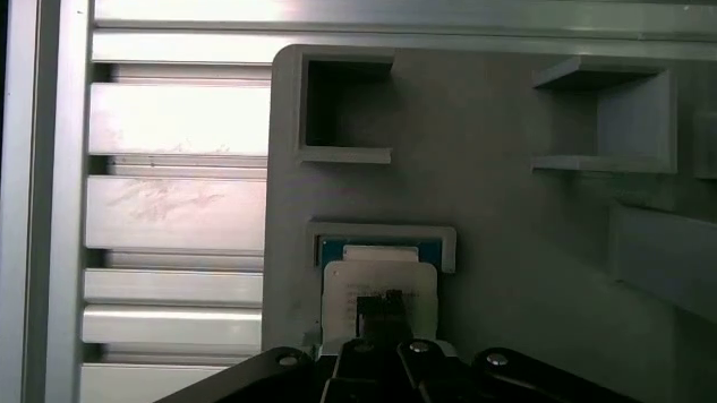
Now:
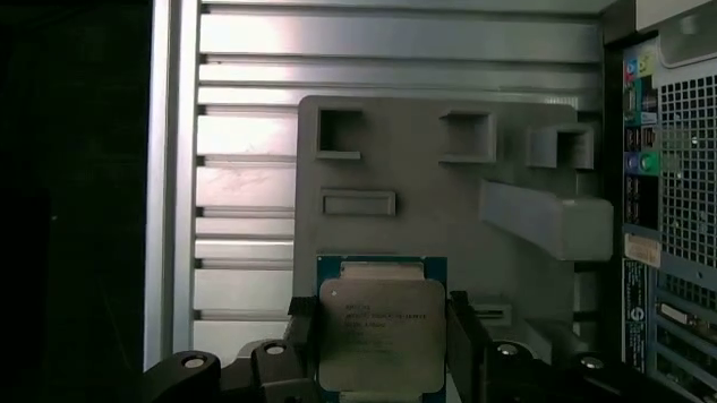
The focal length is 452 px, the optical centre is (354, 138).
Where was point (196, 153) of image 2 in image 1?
[88, 150]
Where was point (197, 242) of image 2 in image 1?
[87, 314]
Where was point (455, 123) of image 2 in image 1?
[562, 98]
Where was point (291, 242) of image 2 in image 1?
[258, 317]
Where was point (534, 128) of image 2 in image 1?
[712, 108]
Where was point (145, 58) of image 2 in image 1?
hidden
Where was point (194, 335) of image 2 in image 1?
out of view
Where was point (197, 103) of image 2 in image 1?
[92, 60]
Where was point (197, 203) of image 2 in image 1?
[88, 241]
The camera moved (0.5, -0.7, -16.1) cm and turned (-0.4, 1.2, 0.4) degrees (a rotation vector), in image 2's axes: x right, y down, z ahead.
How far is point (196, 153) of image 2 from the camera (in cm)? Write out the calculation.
In image 1: (88, 150)
Lens distortion: small
Corrected for the turn = (88, 150) rotated by (0.4, -1.2, -0.4) degrees = (75, 149)
Disparity in x = 75 - 196 = -121 px
Pixels from centre = 75 - 354 = -279 px
Depth = (focal length × move right - pixels from centre × move ahead) / disparity = (452 × 0.5 - (-279) × (-16.1)) / (-121) = (226 - 4491.9) / (-121) = -4265.9 / (-121) = 35.3 cm
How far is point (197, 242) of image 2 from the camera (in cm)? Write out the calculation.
In image 1: (87, 314)
Lens distortion: small
Corrected for the turn = (87, 314) rotated by (0.4, -1.2, -0.4) degrees = (76, 314)
Disparity in x = 76 - 197 = -121 px
Pixels from centre = 76 - 354 = -278 px
Depth = (focal length × move right - pixels from centre × move ahead) / disparity = (452 × 0.5 - (-278) × (-16.1)) / (-121) = (226 - 4475.8) / (-121) = -4249.8 / (-121) = 35.1 cm
